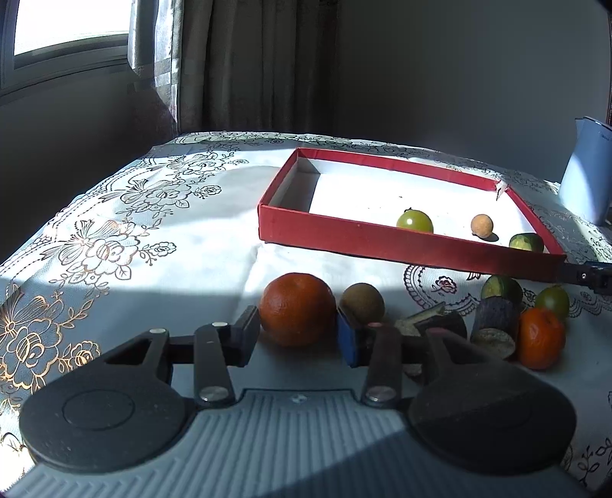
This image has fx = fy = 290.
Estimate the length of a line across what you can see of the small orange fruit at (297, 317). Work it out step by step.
True size ~ 3.7 cm
Edge pixels: (297, 273), (297, 346)
Size in the image = 346 - 273 = 73 px
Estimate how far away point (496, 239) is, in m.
0.274
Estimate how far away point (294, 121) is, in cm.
106.9
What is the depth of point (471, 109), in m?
1.008
